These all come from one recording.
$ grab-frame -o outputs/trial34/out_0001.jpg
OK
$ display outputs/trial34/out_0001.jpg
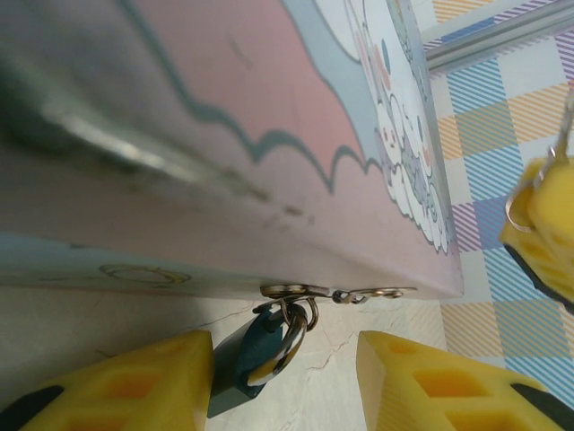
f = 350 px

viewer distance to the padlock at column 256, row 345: 0.087 m.
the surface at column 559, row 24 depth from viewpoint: 0.603 m.
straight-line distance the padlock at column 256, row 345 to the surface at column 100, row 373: 0.035 m.
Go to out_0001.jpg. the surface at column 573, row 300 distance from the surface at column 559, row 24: 0.706 m.
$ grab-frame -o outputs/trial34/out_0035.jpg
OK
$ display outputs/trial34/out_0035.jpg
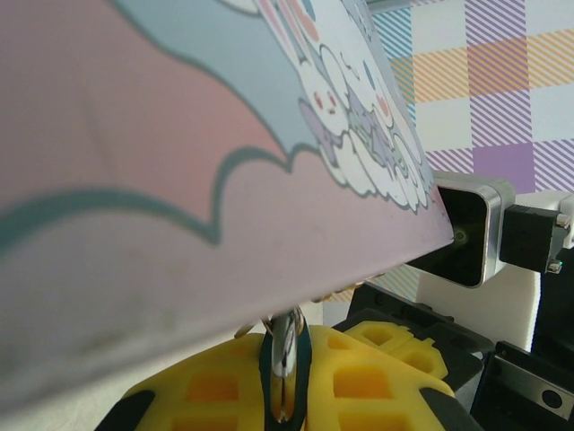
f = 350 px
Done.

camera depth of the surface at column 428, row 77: 0.620 m.
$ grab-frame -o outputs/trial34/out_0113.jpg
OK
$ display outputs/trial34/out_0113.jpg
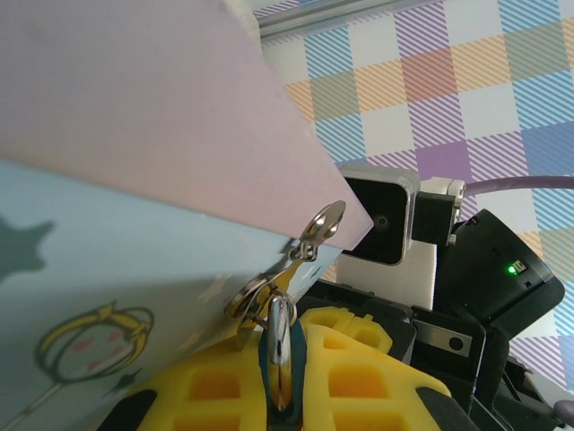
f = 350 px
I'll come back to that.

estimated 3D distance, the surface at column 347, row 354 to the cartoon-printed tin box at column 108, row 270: 0.053 m.
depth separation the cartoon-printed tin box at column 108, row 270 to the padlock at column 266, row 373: 0.028 m.
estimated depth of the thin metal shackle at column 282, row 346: 0.069 m.
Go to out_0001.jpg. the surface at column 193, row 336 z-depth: 0.084 m.
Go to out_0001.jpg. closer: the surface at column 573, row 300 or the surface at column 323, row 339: The surface at column 573, row 300.
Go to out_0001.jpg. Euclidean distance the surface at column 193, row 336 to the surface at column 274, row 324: 0.020 m.
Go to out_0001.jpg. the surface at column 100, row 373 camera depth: 0.067 m.
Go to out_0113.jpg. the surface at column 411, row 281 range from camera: 0.177 m.
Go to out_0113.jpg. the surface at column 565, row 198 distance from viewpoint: 0.586 m.
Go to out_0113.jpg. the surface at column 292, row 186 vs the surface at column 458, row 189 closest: The surface at column 292, row 186.
